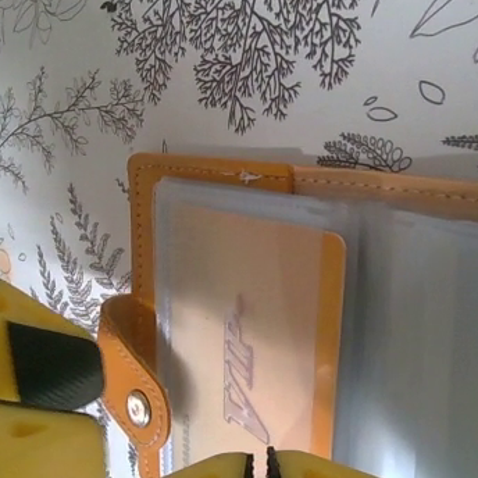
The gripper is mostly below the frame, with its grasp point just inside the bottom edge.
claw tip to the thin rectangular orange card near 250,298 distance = 42 millimetres
